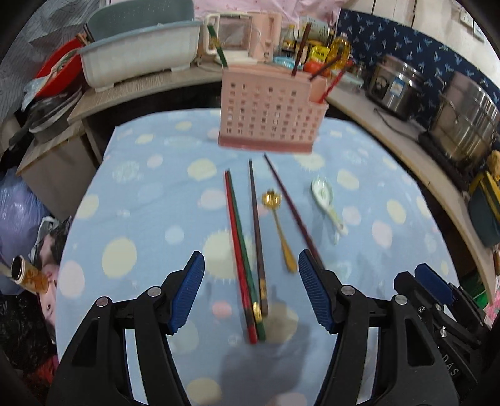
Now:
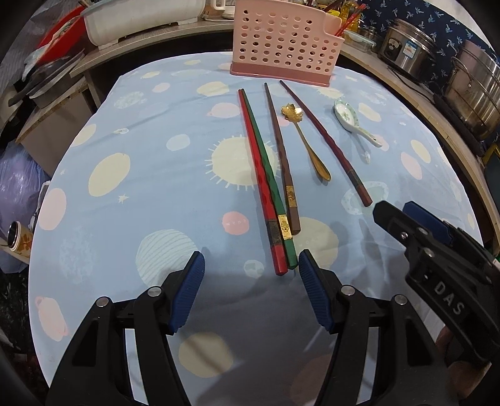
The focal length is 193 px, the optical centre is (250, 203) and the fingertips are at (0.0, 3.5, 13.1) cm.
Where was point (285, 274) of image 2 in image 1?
[257, 344]
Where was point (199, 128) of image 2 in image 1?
[190, 219]
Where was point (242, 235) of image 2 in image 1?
[226, 318]
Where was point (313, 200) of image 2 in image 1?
[281, 290]
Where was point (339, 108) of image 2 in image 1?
[317, 186]
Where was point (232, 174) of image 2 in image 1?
[218, 268]
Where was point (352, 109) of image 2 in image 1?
[329, 184]
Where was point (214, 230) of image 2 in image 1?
[207, 314]
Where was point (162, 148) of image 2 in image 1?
[161, 239]
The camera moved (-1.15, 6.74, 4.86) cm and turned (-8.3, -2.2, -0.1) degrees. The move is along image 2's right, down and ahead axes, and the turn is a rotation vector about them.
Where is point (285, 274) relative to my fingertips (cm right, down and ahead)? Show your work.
Match in image 1: (257, 344)
Lens distortion: too large to triangulate
Estimated depth ≈ 12.4 cm
Right of the camera ≈ 2.3 cm
Down from the camera ≈ 4.8 cm
From the fingertips = (right, down, depth) − fingertips = (2.3, 4.8, 12.4) − (0.0, 3.5, 13.1) = (2.3, 1.3, -0.7) cm
If I closed now, would that point be between the fingertips? maybe
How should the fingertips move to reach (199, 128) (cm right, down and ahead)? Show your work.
Match in image 1: (190, 219)
Lens distortion: too large to triangulate
Estimated depth ≈ 19.1 cm
Right of the camera ≈ -5.5 cm
Down from the camera ≈ -8.0 cm
From the fingertips = (right, down, depth) − fingertips = (-5.5, -8.0, 19.1) − (0.0, 3.5, 13.1) = (-5.5, -11.5, 6.0) cm
If I closed now, would that point be between the fingertips? no
